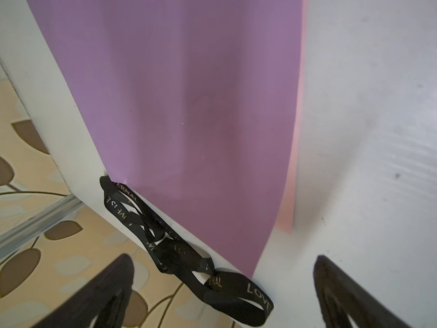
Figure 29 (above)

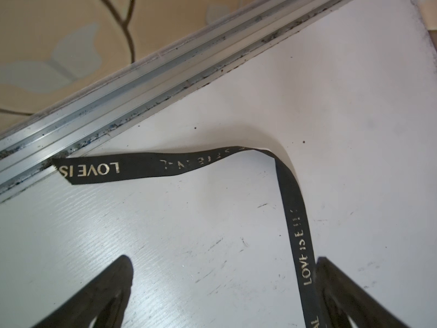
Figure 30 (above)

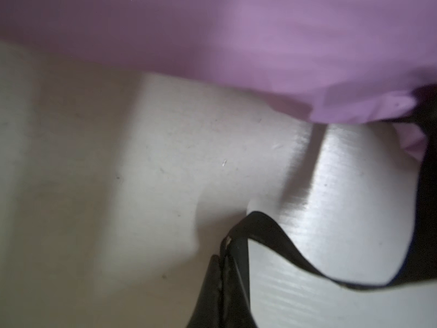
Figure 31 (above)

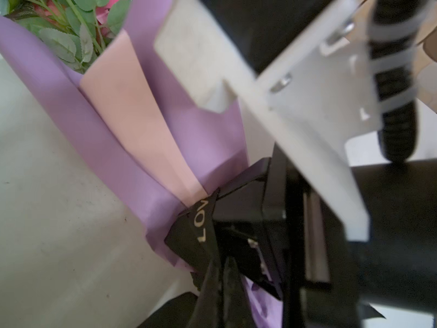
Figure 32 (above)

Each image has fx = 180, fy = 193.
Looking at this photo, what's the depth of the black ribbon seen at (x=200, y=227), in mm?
98

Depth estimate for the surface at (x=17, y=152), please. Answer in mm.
163

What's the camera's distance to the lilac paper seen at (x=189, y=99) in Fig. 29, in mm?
150

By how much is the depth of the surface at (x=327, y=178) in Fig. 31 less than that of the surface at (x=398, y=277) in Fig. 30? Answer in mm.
157

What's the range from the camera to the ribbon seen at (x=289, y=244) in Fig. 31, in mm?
96

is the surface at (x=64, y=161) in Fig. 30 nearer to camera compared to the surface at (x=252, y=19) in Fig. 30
yes

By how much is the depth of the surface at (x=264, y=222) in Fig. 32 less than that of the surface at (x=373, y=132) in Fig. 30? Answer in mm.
176

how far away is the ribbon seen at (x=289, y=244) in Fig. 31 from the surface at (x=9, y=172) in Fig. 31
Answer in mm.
145

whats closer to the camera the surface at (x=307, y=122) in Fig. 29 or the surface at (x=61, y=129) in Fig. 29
surface at (x=307, y=122) in Fig. 29

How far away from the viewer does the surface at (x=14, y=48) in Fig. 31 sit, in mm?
89

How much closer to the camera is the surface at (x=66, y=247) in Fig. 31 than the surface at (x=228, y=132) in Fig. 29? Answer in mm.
49

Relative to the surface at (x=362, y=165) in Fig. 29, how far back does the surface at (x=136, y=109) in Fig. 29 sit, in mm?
87

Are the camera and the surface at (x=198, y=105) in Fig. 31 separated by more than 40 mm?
yes

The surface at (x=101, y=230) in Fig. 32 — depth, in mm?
156

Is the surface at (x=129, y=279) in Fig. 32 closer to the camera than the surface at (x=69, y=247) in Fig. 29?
yes

